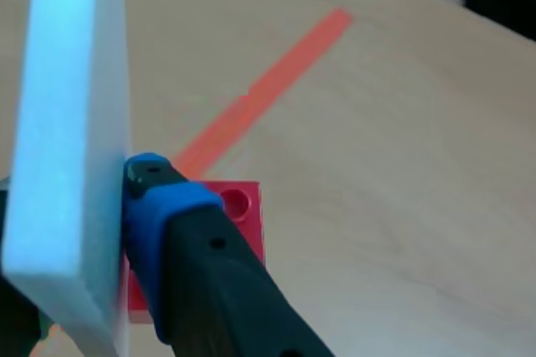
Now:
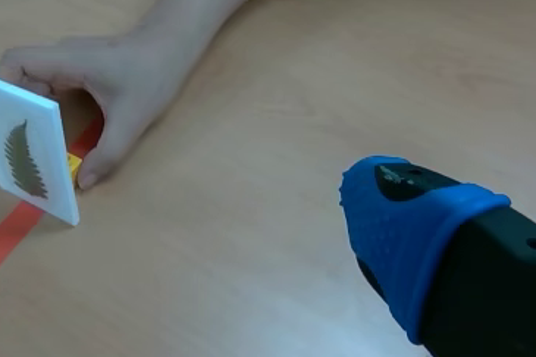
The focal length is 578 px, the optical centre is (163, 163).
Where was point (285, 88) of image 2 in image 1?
[360, 212]
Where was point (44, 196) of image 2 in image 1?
hidden
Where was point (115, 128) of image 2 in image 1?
moved
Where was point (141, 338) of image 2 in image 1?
out of view
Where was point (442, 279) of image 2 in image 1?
on the gripper
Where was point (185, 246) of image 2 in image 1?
out of view
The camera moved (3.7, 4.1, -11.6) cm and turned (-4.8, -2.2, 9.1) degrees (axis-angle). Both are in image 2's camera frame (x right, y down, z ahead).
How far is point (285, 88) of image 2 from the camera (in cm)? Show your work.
Same point in image 1: (360, 212)
Lens distortion: small
Corrected for the turn = (360, 212) rotated by (4.8, 2.2, -9.1) degrees = (386, 130)
Parallax in x = 386 - 285 = 101 px
Pixels from centre = 386 - 163 = 223 px
Depth = (focal length * move right - pixels from centre * move ahead) / parallax = (578 * 3.7 - 223 * (-11.6)) / 101 = (2138.6 - (-2586.8)) / 101 = 4725.4 / 101 = 46.8 cm
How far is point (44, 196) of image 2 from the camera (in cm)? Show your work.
Same point in image 1: hidden, so can't triangulate
Depth by eye: about 37.3 cm
